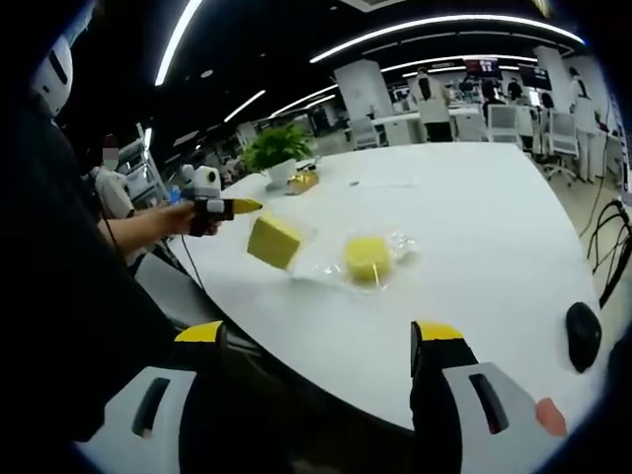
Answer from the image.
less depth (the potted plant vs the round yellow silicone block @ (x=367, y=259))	the round yellow silicone block
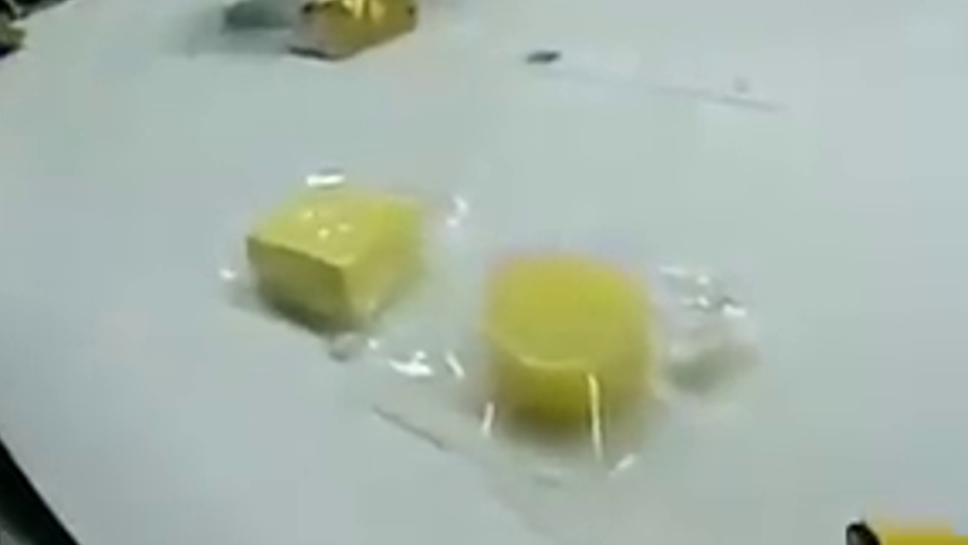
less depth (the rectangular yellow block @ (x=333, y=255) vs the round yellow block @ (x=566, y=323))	the round yellow block
